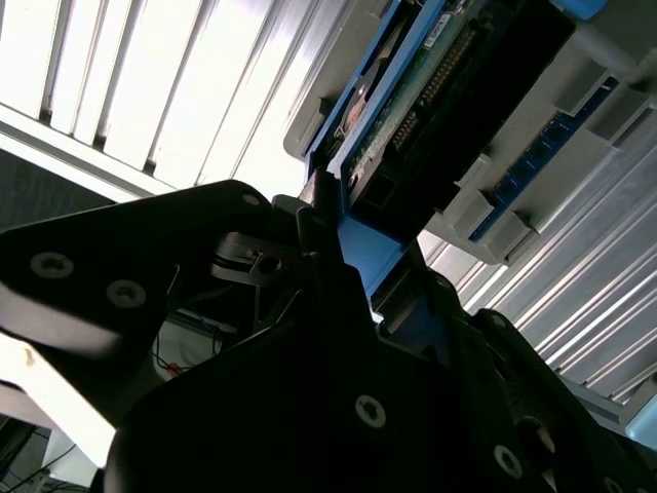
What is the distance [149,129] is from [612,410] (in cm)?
53.5

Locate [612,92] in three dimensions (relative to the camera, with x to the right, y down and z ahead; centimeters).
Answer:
(18.9, -10.0, 26.7)

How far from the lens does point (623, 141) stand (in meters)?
0.268

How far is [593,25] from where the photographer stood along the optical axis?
133 millimetres

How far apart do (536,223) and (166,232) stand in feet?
1.024

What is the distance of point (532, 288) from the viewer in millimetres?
364

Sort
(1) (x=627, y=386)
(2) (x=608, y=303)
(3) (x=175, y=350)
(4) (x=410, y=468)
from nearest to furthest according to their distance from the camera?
(4) (x=410, y=468) < (2) (x=608, y=303) < (1) (x=627, y=386) < (3) (x=175, y=350)

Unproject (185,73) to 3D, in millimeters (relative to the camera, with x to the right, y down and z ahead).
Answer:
(-97, -117, 277)

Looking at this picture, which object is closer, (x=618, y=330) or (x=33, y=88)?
(x=33, y=88)

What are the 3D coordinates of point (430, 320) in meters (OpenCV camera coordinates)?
(0.027, 0.020, 0.105)

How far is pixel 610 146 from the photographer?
0.277 metres

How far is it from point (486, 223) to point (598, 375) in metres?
0.255

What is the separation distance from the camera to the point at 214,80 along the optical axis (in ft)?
0.916

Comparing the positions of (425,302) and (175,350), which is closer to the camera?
(425,302)

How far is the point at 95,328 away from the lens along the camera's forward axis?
0.063 m

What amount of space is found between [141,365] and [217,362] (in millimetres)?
14

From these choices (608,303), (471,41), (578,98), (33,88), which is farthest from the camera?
(608,303)

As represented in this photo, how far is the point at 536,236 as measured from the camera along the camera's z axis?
30.3 centimetres

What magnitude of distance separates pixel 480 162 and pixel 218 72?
19.4 cm

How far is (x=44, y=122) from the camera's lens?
0.297 m

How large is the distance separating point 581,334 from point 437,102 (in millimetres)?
380

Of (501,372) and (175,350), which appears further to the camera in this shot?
(175,350)

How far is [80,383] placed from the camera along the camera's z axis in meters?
0.064
